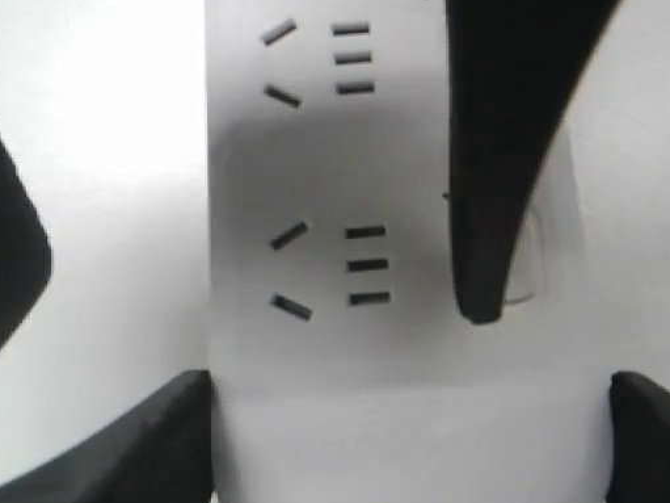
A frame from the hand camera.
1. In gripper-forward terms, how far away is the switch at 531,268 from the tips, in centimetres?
I'd say 0.6 cm.
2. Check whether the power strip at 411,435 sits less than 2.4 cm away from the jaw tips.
Yes.
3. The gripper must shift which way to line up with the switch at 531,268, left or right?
My answer: right.
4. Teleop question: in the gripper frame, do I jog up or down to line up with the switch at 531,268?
It's up.
